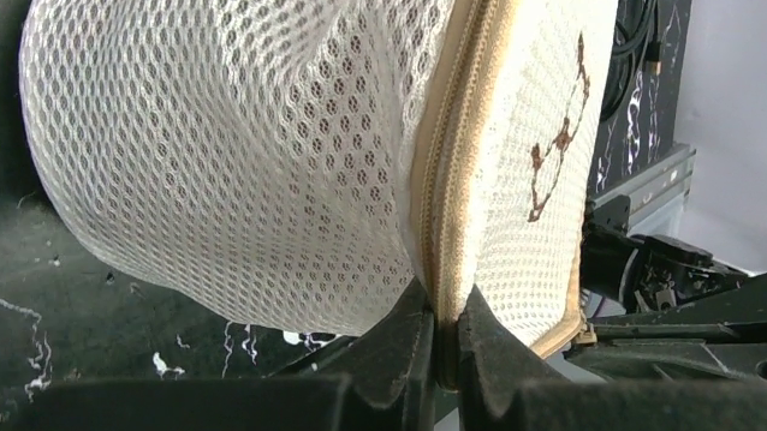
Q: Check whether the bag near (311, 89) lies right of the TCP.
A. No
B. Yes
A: A
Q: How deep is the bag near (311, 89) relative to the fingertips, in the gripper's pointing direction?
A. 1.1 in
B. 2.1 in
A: A
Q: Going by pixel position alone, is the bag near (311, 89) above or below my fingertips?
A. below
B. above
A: B
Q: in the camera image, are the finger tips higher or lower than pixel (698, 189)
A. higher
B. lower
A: B
